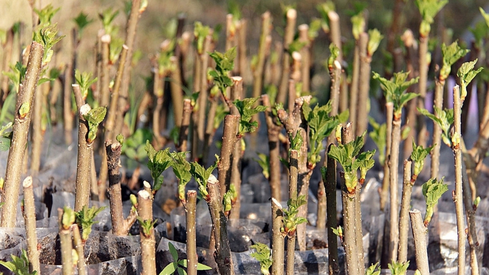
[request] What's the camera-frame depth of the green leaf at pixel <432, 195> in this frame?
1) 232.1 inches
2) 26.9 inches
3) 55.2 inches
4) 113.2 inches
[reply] 2
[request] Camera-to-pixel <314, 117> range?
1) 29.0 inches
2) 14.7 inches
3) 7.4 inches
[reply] 1
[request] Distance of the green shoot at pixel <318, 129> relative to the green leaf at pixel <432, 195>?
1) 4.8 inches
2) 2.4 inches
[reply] 1
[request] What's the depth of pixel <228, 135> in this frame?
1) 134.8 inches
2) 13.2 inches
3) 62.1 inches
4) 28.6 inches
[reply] 4
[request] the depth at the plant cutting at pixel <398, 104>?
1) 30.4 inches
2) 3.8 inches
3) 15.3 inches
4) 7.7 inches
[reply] 1
